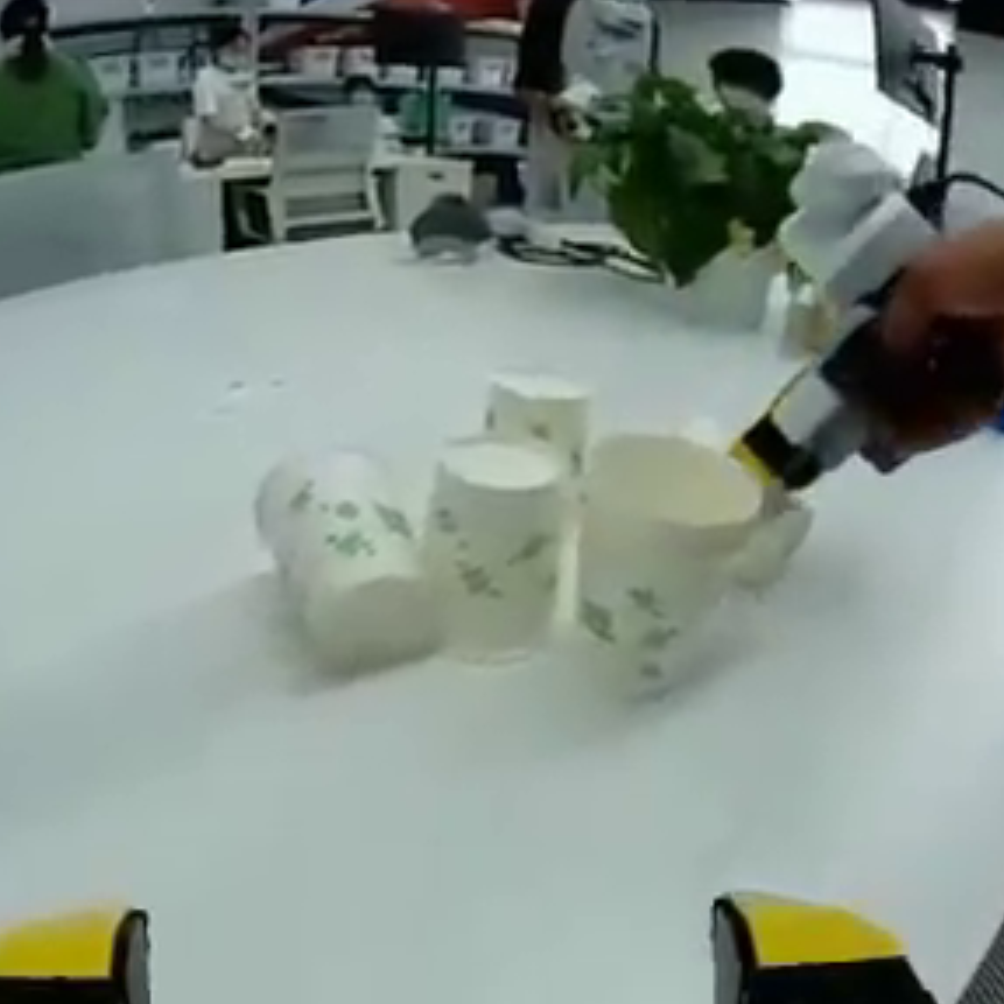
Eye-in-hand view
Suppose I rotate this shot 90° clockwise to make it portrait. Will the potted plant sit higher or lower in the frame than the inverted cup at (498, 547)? Lower.
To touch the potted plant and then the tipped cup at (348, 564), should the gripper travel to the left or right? Left.
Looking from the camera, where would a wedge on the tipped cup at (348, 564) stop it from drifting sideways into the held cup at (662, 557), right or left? Right.
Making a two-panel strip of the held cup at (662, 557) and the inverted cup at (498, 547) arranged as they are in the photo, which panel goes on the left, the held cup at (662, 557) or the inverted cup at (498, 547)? The inverted cup.
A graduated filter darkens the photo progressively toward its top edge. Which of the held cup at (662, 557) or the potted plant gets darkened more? The potted plant.
